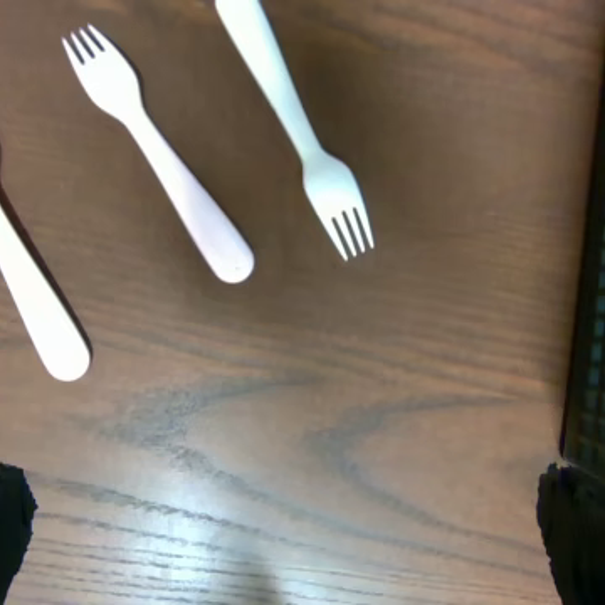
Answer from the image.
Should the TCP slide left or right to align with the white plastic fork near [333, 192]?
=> right
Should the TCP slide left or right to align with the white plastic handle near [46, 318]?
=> left
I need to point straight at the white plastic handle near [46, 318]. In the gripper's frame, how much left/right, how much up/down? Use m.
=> 0.119 left, then 0.057 down
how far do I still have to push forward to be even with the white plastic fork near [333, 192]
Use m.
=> 0.210
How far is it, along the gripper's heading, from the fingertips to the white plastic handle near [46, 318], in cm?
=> 17.5
